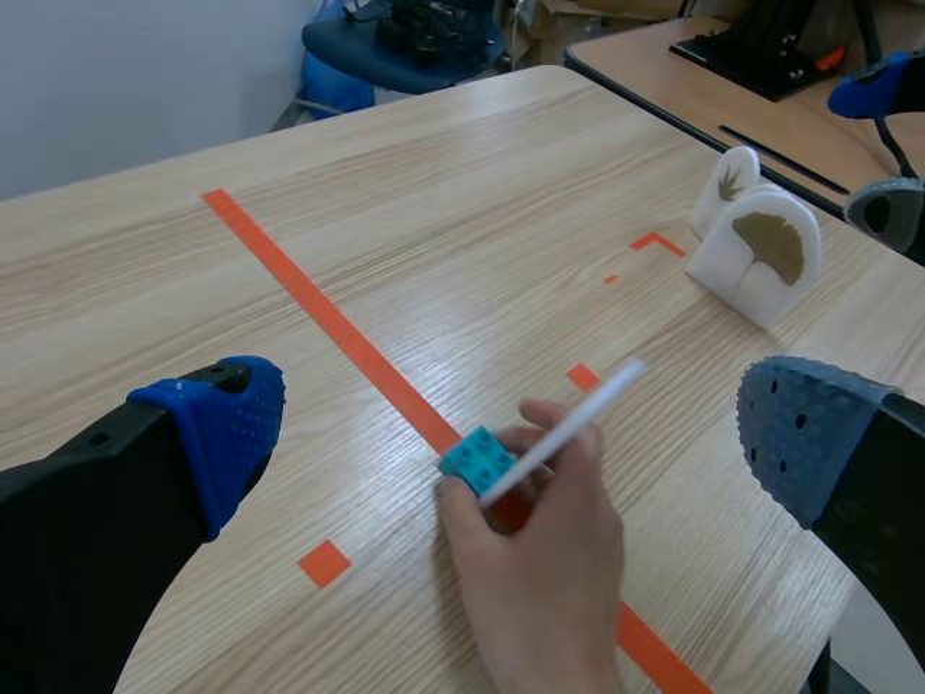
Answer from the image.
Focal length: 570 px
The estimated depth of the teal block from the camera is 32.1 centimetres.
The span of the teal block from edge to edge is 3.0 centimetres.
